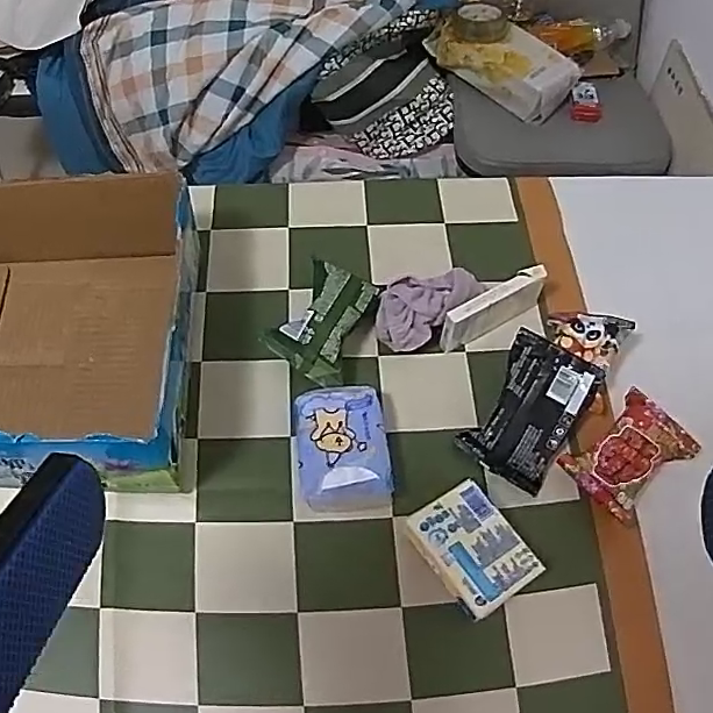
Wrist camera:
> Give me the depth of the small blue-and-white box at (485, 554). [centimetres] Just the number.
49.7
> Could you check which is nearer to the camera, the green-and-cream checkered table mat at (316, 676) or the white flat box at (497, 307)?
green-and-cream checkered table mat
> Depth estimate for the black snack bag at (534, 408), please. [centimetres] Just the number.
59.0
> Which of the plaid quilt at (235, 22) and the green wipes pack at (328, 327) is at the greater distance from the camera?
plaid quilt
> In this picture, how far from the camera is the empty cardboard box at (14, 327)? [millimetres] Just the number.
624
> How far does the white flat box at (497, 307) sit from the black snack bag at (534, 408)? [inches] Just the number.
3.9
